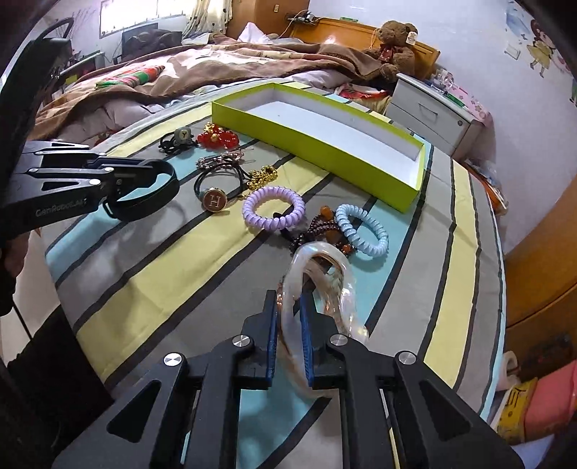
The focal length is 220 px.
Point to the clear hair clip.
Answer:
(325, 274)

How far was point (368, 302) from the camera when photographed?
15.3 centimetres

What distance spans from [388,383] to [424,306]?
124 mm

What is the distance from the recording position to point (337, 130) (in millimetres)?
299

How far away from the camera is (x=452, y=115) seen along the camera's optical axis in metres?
0.611

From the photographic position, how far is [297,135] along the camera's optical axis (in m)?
0.219

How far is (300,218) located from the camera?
17.3cm

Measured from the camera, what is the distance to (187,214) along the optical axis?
17.5 cm

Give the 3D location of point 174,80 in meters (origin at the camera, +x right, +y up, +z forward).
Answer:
(-0.381, 0.545, 0.527)

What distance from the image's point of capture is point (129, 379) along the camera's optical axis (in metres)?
0.094

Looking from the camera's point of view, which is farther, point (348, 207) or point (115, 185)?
point (348, 207)

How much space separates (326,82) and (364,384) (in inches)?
37.63

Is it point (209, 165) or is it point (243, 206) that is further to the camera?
point (209, 165)

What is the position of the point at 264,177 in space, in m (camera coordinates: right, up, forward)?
(-0.022, 0.063, 0.210)

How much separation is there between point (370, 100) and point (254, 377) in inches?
44.35

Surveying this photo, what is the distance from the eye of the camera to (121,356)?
0.100 m

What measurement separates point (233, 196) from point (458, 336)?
243 millimetres

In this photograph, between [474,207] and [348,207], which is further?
[474,207]
